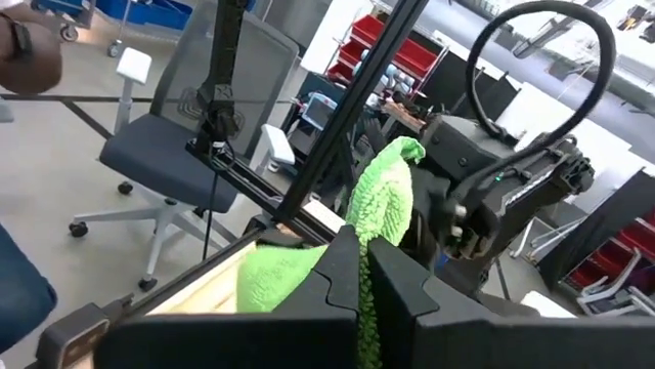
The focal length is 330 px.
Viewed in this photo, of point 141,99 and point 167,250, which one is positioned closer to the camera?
point 167,250

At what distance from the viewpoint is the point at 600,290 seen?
9.912 feet

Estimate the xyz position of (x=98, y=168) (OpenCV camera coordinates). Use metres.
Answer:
(-1.197, -0.091, 1.710)

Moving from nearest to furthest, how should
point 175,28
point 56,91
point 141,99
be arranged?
1. point 56,91
2. point 141,99
3. point 175,28

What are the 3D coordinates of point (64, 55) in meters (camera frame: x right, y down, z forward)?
(-1.973, -0.975, 2.452)

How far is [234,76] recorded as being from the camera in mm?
1411

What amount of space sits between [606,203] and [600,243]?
1.562ft

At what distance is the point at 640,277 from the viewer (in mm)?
3020

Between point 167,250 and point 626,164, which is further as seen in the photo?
point 626,164

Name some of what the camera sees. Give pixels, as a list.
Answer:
- towel (360, 269)

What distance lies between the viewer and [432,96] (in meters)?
3.599

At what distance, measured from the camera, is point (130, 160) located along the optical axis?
1.143m

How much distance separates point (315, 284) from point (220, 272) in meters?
0.481

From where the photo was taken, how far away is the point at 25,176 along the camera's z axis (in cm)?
144.5

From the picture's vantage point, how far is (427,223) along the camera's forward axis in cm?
22.0

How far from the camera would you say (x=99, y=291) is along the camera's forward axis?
48.02 inches

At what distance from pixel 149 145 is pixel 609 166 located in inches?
181.90

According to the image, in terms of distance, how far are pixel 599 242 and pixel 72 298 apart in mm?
4404
